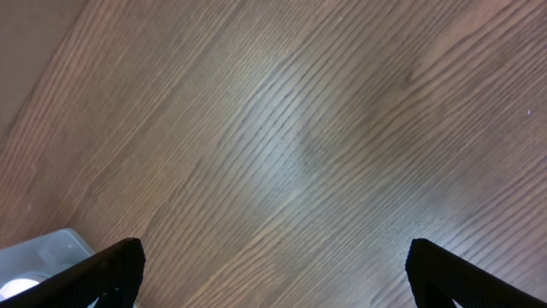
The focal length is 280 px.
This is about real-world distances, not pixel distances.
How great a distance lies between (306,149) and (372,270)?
0.569ft

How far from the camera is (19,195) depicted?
1.418 feet

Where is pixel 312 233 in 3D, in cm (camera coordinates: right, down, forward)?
(5.3, 10.3, 35.2)

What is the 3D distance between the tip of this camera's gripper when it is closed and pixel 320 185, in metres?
0.254

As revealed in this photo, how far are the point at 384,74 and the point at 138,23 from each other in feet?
1.018

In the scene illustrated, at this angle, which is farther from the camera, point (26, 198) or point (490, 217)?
point (26, 198)

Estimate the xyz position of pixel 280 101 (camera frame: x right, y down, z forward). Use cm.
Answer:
(1.2, -6.2, 33.5)

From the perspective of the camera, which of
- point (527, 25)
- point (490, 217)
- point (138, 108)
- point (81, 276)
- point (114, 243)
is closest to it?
point (81, 276)

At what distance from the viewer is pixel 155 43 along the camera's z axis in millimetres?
354

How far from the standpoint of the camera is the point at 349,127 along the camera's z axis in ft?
1.064

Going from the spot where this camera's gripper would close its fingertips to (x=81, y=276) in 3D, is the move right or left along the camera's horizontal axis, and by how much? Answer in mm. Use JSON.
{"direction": "left", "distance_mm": 46}

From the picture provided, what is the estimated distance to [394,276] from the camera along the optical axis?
34.1 centimetres

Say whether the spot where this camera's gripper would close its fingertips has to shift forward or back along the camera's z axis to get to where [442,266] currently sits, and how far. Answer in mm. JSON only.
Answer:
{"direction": "back", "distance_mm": 19}

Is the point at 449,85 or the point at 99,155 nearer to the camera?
the point at 449,85

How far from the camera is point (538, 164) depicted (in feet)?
0.964

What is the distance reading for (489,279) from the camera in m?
0.064

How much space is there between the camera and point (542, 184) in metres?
0.296

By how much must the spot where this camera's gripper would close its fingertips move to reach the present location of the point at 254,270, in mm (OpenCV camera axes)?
(-23, 125, 281)

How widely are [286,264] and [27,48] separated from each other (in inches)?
18.55

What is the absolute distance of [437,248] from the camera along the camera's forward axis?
8.1 cm

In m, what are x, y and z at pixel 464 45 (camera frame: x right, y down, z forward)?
(0.205, -0.113, 0.290)

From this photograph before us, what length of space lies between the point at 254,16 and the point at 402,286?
0.373 meters

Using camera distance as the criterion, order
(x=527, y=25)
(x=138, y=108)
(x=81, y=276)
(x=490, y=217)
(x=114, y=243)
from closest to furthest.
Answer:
(x=81, y=276) < (x=527, y=25) < (x=490, y=217) < (x=138, y=108) < (x=114, y=243)

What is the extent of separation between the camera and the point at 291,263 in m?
0.363

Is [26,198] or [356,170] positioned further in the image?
[26,198]

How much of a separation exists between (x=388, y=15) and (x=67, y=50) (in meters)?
0.416

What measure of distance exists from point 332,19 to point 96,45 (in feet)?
1.020
